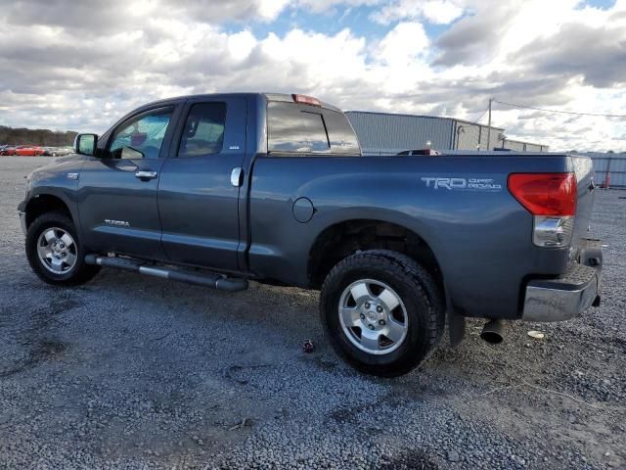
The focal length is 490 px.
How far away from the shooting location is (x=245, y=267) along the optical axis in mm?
3922

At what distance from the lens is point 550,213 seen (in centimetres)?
267

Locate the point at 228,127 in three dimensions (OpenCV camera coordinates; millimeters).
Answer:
(-704, -891, 4043)

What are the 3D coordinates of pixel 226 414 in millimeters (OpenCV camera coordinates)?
(-501, 1038, 2811)

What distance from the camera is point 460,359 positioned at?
357cm

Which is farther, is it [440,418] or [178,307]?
[178,307]

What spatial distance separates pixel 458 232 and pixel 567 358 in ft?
5.00

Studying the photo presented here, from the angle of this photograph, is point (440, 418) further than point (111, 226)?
No

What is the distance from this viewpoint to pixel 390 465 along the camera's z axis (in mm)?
2381

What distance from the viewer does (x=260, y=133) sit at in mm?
3934

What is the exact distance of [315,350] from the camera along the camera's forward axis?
375 cm

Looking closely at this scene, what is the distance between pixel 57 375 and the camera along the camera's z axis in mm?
3236

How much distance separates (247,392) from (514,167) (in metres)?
2.10

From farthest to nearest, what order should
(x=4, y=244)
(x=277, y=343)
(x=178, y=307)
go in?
(x=4, y=244), (x=178, y=307), (x=277, y=343)

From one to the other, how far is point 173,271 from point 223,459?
2.17 m

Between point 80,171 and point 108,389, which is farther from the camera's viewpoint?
point 80,171

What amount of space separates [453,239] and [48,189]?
4.31 metres

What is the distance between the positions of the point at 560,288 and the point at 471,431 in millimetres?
931

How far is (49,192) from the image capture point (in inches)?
203

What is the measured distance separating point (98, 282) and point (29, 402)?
271 centimetres

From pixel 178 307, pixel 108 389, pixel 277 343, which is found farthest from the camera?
pixel 178 307

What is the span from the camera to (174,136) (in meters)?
4.37

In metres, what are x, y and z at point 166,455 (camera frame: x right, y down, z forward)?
(-0.73, 1.11, 2.44)
